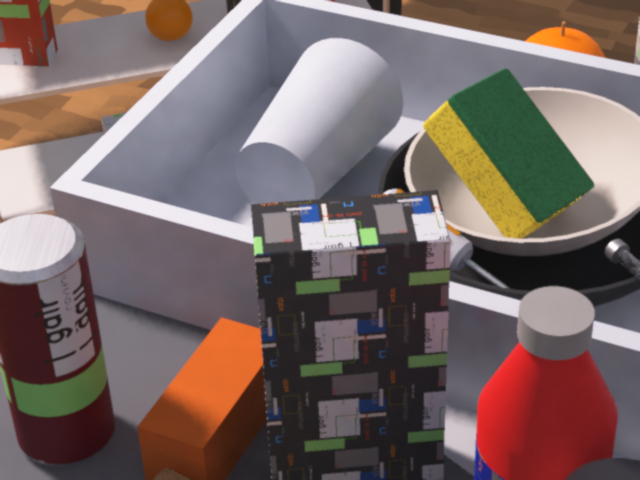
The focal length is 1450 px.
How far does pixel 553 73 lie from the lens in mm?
939

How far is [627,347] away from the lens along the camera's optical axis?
717 mm

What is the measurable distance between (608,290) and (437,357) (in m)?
0.15

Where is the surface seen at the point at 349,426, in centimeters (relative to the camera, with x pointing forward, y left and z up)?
(70.8, -1.4, -9.1)

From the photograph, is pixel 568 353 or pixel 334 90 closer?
pixel 568 353

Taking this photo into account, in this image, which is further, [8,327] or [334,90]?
[334,90]

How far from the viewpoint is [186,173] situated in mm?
964

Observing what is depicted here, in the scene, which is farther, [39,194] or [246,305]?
[39,194]

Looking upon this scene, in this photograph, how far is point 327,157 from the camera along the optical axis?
0.89m

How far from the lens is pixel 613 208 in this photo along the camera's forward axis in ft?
2.87

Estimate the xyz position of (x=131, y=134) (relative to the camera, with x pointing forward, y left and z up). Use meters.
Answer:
(0.884, 0.115, 0.064)

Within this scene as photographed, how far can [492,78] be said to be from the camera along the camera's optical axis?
86.1 centimetres

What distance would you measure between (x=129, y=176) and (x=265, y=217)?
0.839ft

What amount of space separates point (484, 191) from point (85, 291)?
25.5 cm

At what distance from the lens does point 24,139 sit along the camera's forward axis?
2088mm

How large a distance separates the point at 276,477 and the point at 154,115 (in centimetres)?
27.8

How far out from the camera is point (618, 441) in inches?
29.80
